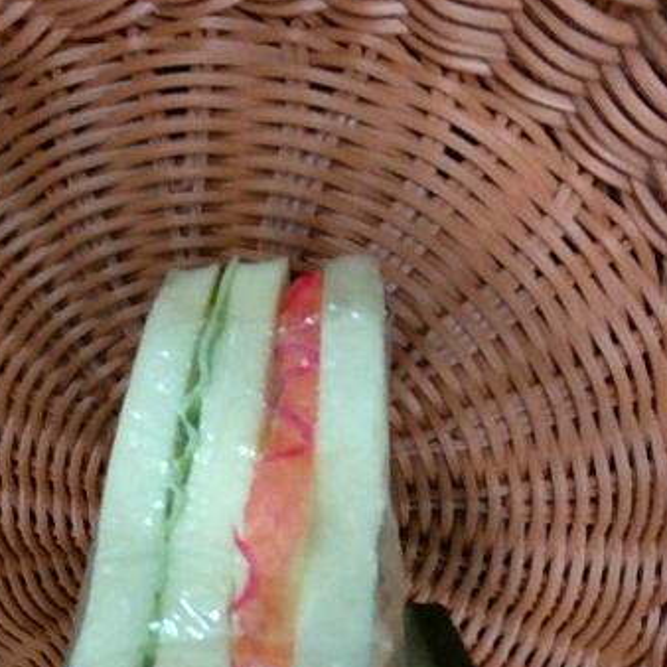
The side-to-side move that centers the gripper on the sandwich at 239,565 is 0.8 cm to the right.
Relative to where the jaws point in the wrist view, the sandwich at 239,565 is 2.7 cm up.
